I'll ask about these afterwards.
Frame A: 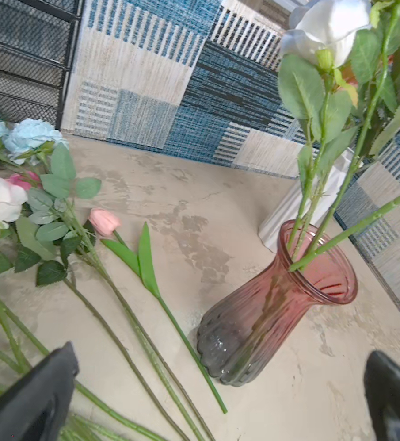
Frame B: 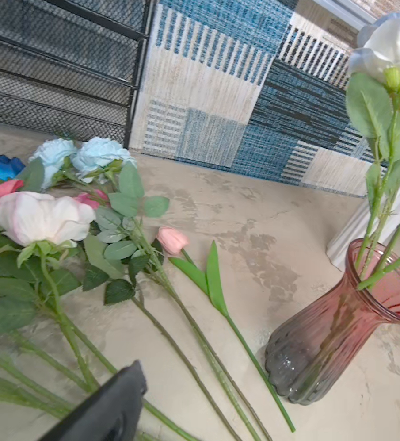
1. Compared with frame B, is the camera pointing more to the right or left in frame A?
right
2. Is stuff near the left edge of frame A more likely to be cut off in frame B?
no
